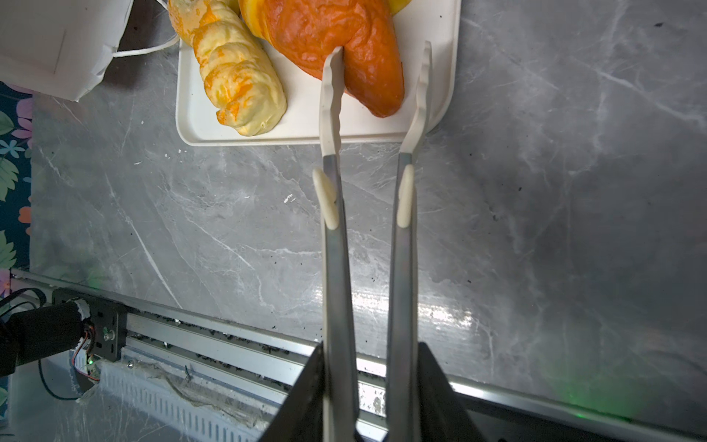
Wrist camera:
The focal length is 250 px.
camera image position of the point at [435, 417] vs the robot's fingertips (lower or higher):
lower
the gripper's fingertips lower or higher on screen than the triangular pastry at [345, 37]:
lower
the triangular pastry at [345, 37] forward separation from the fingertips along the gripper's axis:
13cm
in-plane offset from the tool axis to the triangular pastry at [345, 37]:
left by 1cm; up by 11cm
